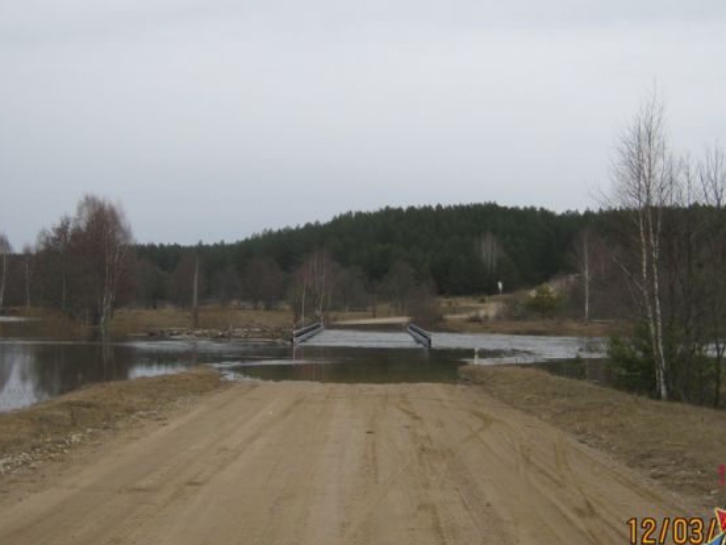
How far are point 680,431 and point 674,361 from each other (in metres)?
8.52

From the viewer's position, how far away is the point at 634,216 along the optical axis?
72.0 ft

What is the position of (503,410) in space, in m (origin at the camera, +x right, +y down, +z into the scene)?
(3.26, 3.21, 19.70)

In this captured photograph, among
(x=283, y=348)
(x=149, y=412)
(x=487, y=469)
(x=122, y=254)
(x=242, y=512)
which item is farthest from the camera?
(x=122, y=254)

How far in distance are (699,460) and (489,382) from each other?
15688 mm

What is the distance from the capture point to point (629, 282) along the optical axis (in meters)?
24.6

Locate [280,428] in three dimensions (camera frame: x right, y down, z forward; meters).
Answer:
(-1.53, 2.88, 15.40)

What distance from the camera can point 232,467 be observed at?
1133cm

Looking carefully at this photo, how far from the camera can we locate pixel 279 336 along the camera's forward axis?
6888cm

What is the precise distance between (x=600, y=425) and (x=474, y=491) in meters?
6.83

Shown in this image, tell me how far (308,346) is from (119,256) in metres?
26.1

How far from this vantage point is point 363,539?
25.2ft

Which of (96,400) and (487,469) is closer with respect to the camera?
(487,469)

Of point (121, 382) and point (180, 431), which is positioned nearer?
point (180, 431)

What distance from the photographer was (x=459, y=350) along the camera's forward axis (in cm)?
5124

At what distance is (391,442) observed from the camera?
44.7 feet

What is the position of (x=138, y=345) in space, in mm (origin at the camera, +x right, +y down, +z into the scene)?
(-15159, 4940, 55657)

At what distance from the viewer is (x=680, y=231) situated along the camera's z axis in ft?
72.2

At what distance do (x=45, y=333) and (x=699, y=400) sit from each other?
5470 cm

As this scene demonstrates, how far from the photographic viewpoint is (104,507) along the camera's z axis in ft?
29.4

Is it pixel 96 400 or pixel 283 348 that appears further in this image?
pixel 283 348

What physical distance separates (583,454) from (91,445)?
7.93 meters

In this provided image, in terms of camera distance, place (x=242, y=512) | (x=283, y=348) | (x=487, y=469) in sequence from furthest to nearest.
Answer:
1. (x=283, y=348)
2. (x=487, y=469)
3. (x=242, y=512)
